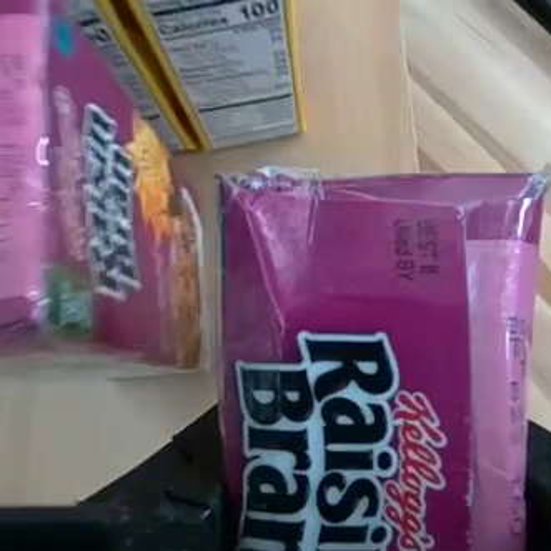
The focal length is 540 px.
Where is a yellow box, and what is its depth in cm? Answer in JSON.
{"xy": [220, 40], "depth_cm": 15.4}
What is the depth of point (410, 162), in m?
0.221
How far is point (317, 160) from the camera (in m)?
0.223
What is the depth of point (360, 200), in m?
0.066
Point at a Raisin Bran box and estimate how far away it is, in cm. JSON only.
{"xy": [380, 267], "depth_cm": 6.5}
